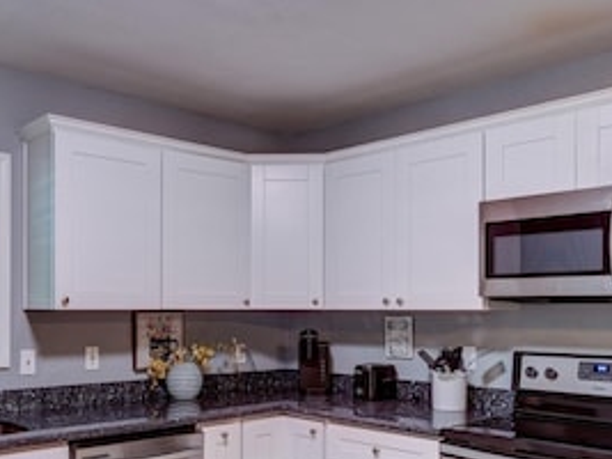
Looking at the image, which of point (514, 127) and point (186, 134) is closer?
point (514, 127)

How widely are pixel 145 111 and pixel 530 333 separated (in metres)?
2.27

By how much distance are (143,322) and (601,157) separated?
7.46 feet

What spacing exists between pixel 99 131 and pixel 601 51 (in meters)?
2.23

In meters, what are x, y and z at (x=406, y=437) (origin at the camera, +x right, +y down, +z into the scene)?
(0.42, 0.89, 2.93)

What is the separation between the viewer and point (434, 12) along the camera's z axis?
9.10 feet

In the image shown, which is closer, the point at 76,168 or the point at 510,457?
the point at 510,457

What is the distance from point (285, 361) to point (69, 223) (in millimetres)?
1758

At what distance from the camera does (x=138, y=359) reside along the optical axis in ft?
11.7

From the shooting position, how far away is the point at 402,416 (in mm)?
3120

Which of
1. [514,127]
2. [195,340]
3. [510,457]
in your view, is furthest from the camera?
[195,340]

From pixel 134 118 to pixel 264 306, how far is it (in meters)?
1.22

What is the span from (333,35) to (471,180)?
876mm

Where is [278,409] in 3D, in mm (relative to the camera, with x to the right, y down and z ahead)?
(-141, 899, 3401)

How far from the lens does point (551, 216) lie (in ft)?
9.53

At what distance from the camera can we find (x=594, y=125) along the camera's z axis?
2.87 meters

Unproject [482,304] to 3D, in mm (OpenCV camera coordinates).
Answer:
(765, 337, 3118)

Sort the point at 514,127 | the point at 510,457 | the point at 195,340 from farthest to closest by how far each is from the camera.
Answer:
the point at 195,340 > the point at 514,127 > the point at 510,457

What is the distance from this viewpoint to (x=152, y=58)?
319 centimetres

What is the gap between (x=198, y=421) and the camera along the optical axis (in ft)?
9.96

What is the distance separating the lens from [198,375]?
11.7 feet

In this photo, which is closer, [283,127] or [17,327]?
[17,327]

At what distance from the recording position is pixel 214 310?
3706mm
